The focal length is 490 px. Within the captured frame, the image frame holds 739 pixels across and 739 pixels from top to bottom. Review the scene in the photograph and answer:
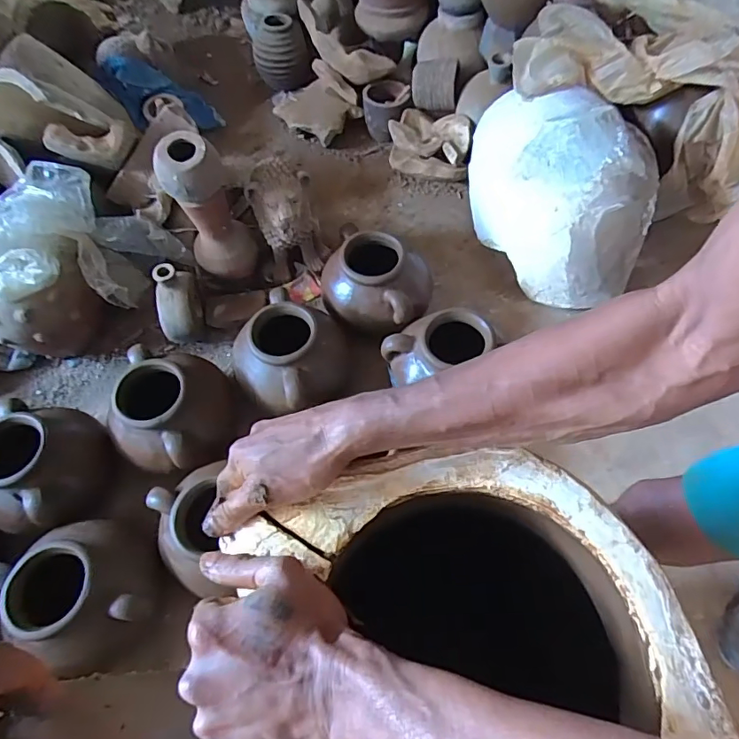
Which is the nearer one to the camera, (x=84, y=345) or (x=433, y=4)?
(x=84, y=345)

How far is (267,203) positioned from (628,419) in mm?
1044

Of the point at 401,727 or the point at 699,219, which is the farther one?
the point at 699,219

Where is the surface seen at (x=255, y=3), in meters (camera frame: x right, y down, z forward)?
(-0.418, -1.345, 1.810)

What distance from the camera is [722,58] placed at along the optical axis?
106.5 cm

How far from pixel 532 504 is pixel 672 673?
0.411 feet

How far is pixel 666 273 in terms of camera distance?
132.1 centimetres

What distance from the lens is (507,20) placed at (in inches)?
56.14

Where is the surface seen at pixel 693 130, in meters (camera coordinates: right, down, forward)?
(0.755, -0.556, 1.149)

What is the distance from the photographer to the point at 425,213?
59.27 inches

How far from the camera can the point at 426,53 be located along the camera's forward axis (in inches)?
62.89

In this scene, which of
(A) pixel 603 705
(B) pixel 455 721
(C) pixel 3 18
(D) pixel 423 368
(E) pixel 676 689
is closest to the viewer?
(B) pixel 455 721

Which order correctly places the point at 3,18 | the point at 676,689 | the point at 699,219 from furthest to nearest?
1. the point at 3,18
2. the point at 699,219
3. the point at 676,689

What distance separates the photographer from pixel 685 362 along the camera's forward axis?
0.987 ft

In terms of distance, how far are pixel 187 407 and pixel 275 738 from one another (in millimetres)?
873

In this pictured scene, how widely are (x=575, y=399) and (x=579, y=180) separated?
3.034ft

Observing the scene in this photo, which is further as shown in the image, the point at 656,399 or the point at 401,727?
the point at 656,399

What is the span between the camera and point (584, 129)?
3.488 feet

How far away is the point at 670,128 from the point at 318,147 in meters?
1.033

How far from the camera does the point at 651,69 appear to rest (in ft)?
3.690

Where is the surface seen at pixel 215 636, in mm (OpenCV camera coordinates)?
(-90, 157, 290)

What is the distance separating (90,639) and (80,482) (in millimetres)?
300

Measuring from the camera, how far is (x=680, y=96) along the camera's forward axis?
3.821ft
